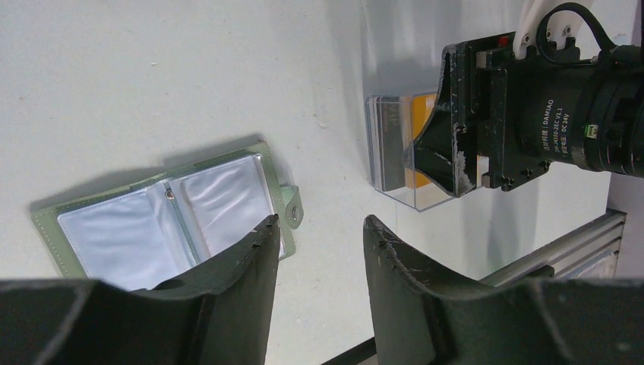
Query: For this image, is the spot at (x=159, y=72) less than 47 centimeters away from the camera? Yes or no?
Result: Yes
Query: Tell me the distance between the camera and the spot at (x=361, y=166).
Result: Approx. 30.8 centimeters
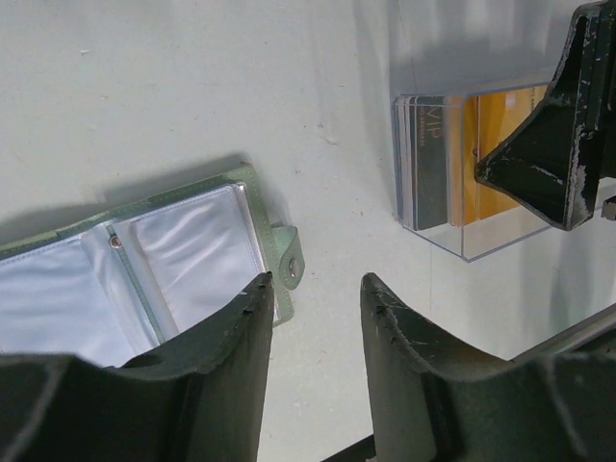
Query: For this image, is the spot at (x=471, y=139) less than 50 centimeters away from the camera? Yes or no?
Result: Yes
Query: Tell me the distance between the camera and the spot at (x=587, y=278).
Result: Approx. 40.8 centimeters
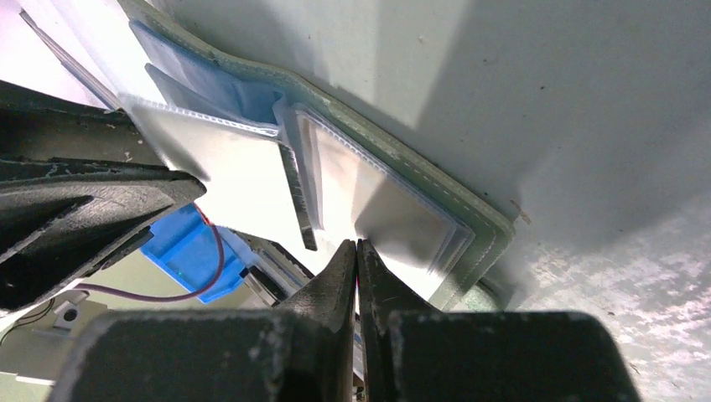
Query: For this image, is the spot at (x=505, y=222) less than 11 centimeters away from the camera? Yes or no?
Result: Yes
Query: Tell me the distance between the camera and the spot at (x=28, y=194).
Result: Approx. 10.4 centimeters
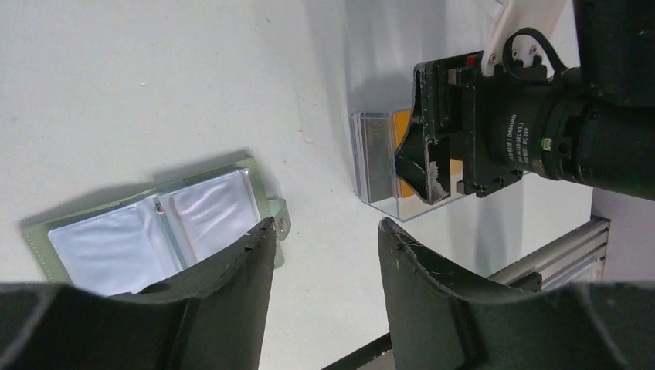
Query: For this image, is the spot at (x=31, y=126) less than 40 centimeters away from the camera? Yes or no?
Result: Yes
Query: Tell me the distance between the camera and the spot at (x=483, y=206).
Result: Approx. 43.1 centimeters
